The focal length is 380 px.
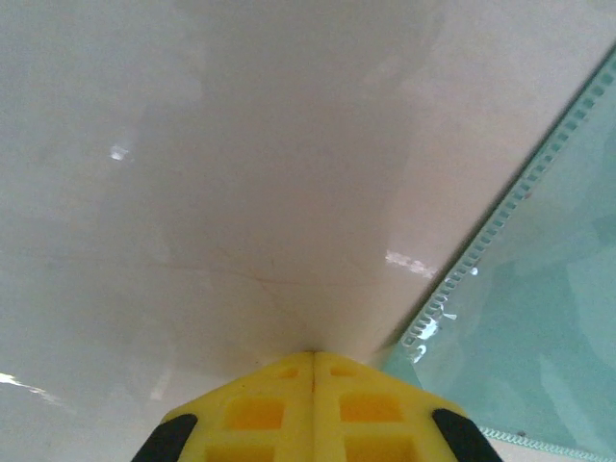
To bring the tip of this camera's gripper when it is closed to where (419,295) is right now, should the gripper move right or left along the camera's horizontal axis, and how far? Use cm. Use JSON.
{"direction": "right", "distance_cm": 2.3}

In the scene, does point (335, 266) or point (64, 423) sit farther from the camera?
point (64, 423)

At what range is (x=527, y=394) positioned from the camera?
0.362 feet

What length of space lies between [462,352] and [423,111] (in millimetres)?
65

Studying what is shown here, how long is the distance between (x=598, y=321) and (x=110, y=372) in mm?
124

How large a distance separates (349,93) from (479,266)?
1.87 inches

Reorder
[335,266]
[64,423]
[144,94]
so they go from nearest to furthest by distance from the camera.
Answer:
[144,94] → [335,266] → [64,423]

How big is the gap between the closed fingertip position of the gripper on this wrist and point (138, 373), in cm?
4.4

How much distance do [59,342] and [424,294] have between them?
0.278ft

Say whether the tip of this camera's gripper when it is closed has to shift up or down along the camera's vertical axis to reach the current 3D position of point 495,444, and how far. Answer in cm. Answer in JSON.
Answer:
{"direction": "down", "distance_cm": 3.6}

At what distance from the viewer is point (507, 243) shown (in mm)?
79

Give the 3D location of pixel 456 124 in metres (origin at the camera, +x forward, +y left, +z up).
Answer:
(0.066, -0.026, 0.018)

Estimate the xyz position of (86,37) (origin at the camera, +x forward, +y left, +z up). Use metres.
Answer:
(0.055, 0.033, 0.028)

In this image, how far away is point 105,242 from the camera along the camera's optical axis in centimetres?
7.3

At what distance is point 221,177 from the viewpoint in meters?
0.068

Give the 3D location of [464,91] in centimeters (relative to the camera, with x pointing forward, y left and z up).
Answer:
(6.3, -2.6, 2.3)

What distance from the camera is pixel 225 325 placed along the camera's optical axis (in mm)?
87

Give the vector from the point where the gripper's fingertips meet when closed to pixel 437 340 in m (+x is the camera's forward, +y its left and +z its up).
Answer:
(0.000, -0.031, 0.008)

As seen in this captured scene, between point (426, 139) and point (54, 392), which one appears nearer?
point (426, 139)

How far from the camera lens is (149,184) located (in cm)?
6.8

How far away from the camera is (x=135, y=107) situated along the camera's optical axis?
2.38 inches

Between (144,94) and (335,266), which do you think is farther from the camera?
(335,266)

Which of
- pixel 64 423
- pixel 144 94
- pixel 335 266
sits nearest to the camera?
pixel 144 94

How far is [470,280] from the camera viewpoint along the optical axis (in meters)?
0.084

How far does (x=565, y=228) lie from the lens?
78 millimetres

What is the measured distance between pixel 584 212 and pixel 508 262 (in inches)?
0.69

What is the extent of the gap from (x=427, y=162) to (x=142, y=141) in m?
0.050
